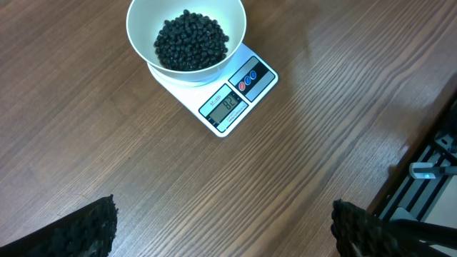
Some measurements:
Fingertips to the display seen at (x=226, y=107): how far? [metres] 0.294m
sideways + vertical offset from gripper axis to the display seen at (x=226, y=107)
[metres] left: 0.005m / down: 0.063m
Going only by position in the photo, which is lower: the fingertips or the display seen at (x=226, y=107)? the fingertips
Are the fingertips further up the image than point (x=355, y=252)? yes
